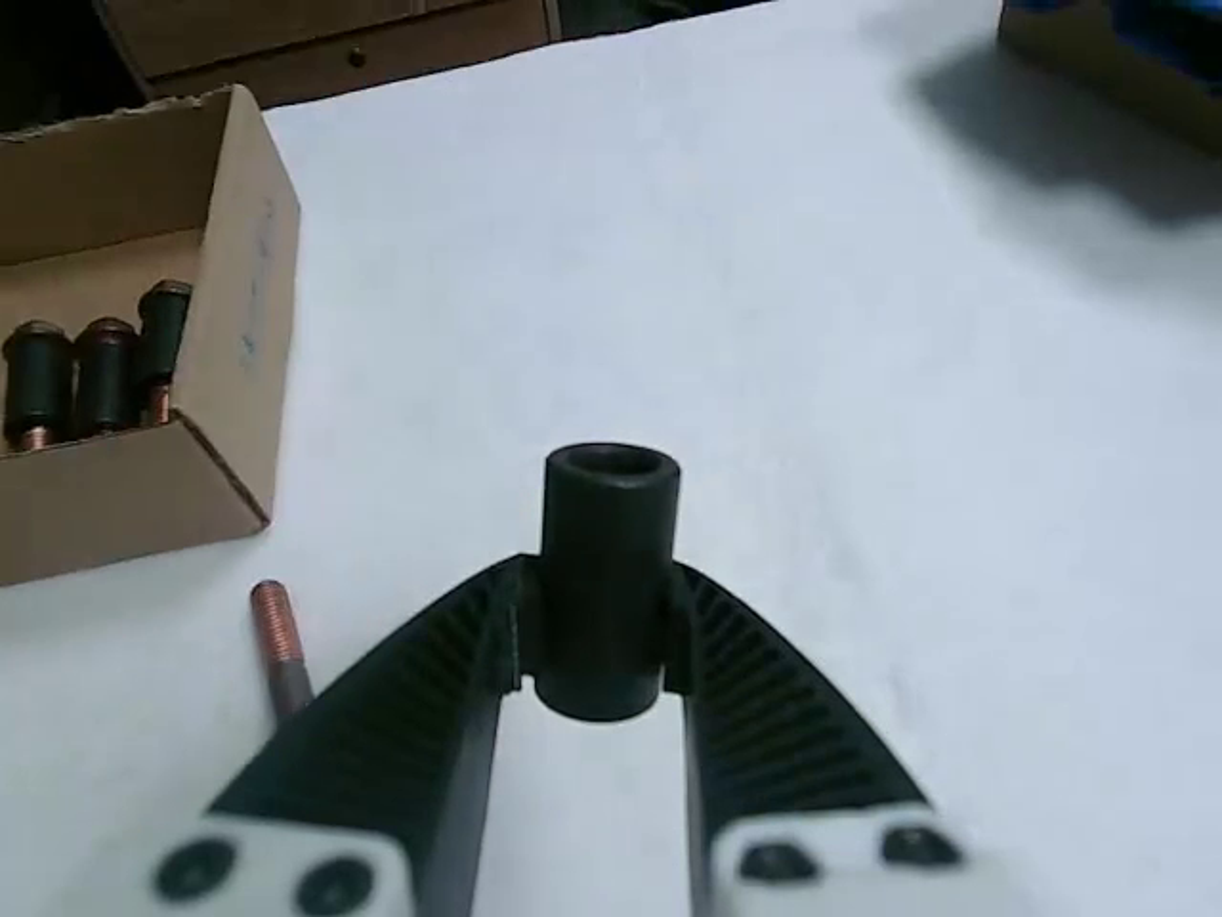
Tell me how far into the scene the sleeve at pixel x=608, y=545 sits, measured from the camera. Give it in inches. 4.9 inches.
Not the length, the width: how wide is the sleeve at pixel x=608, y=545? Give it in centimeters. 2.4 centimeters.
